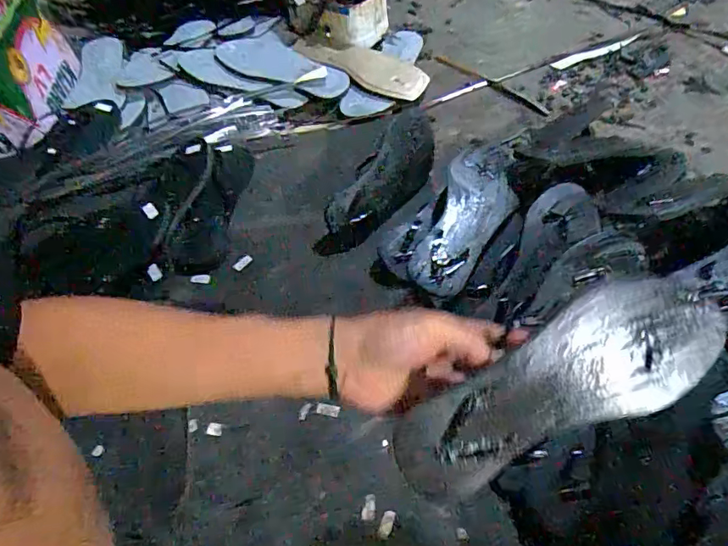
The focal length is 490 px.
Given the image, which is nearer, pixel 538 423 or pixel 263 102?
pixel 538 423

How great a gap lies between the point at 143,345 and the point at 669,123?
0.768 metres

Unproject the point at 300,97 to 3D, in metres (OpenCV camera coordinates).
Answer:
(-0.107, -0.296, 0.822)

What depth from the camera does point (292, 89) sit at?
0.823 m

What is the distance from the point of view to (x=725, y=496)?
372 mm

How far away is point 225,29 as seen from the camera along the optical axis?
3.031 ft

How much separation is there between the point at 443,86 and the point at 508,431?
2.100 ft

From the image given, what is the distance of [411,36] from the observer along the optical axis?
2.850 ft

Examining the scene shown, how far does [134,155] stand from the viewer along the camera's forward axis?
766mm

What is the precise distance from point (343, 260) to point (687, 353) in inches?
15.02

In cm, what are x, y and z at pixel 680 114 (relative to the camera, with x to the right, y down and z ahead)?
(47.6, -23.7, 72.8)

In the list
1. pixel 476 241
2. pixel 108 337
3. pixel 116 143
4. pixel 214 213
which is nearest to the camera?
pixel 108 337

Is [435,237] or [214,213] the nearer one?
[435,237]

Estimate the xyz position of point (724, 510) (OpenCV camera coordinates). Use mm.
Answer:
(273, 180, 367)

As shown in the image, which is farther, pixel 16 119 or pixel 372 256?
pixel 16 119

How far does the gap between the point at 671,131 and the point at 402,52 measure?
1.467 feet

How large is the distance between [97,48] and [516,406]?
3.052 ft

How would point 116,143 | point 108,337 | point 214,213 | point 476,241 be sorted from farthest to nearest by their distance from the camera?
1. point 116,143
2. point 214,213
3. point 476,241
4. point 108,337

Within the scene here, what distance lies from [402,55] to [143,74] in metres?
0.456

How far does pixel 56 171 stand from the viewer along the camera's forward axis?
75.0cm

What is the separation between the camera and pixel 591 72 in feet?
2.672

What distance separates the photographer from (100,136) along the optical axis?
0.773 meters

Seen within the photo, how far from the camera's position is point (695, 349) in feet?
1.088
